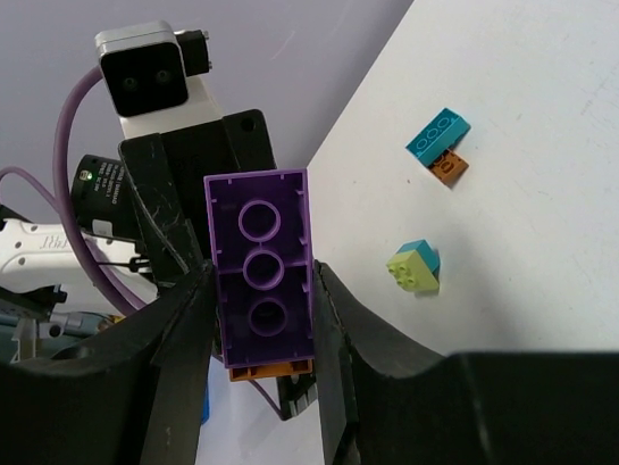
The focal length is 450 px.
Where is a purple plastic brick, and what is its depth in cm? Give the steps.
Position in the image: (258, 214)
Endpoints: (254, 171), (272, 362)
Size in the image = √((272 − 254)² + (362 − 171)²) = 192 px
Physical size ≈ 6.3 cm
Distance = focal length × physical size ÷ size in the image = 450 × 6.3 ÷ 192 = 14.8 cm
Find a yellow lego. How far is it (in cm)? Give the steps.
Position in the image: (407, 267)
Endpoints: (398, 254), (423, 290)
Size in the image = √((423 − 398)² + (290 − 254)²) = 44 px
Physical size ≈ 4.6 cm
Distance = focal length × physical size ÷ size in the image = 450 × 4.6 ÷ 44 = 47.0 cm
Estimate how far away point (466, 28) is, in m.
0.54
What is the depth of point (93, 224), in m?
0.30
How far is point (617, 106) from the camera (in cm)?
35.2
